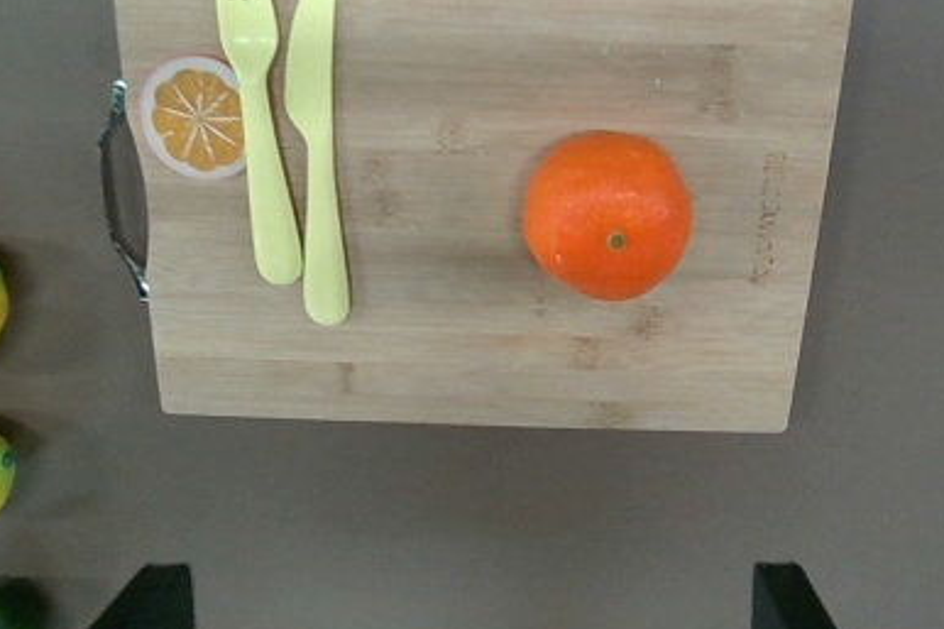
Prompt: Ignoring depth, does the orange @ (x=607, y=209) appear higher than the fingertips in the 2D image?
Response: yes

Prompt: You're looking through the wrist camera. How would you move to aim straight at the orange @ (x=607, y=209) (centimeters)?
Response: 4.0 cm right, then 4.9 cm up

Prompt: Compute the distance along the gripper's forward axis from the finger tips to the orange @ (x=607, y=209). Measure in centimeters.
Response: 23.7 cm

